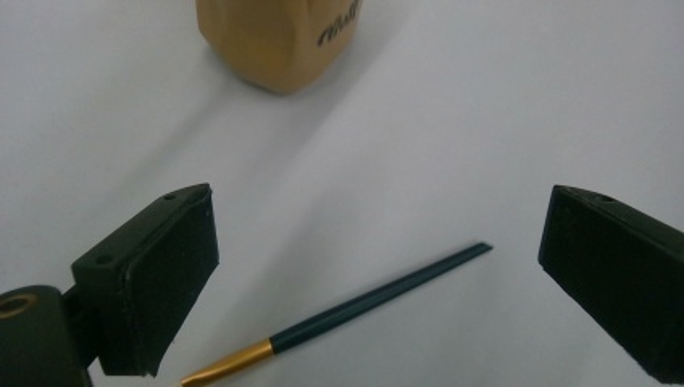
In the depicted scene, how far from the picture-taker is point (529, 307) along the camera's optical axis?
0.161 m

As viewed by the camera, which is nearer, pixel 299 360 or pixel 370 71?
pixel 299 360

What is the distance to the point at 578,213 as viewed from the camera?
84 millimetres

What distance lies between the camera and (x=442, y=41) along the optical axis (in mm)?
201

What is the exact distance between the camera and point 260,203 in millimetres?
162

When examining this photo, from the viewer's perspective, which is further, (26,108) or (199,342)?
(26,108)

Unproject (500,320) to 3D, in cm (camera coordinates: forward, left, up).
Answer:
(15.8, -7.2, -5.7)

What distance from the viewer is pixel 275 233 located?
0.519 feet

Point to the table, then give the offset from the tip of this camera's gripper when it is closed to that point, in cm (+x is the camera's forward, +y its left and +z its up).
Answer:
(428,331), offset (4.1, -2.8, -5.8)

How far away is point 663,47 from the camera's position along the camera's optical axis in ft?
0.717

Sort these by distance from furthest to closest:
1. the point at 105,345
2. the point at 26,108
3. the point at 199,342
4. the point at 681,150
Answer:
the point at 681,150, the point at 26,108, the point at 199,342, the point at 105,345

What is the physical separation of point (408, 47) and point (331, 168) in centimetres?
8.7

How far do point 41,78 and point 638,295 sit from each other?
24.0 cm

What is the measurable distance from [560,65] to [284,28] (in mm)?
166

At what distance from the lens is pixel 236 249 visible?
154mm

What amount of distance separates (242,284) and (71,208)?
82 mm

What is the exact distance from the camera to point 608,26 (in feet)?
0.718

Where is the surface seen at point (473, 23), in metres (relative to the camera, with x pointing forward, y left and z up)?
(0.207, -0.078, 0.102)
